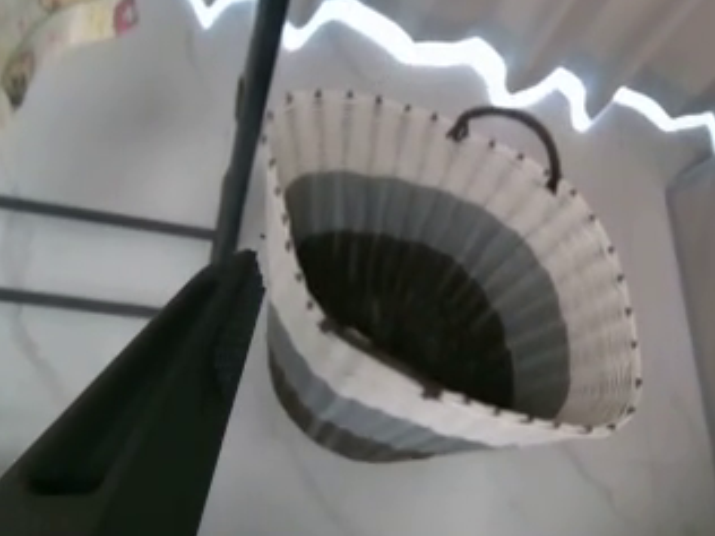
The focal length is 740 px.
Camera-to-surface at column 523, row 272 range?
around 1004mm
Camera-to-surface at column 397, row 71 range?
around 1432mm
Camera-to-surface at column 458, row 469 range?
around 1159mm
